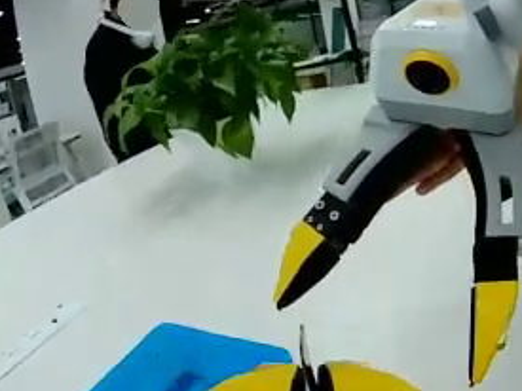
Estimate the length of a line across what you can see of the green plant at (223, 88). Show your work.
True span: about 31.2 cm
Edges: (155, 140), (287, 40)
Apparent span = sqrt((287 - 155)^2 + (140 - 40)^2) = 166 px
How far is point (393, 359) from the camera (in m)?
0.29
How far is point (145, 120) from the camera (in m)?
0.69
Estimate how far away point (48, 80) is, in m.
2.87
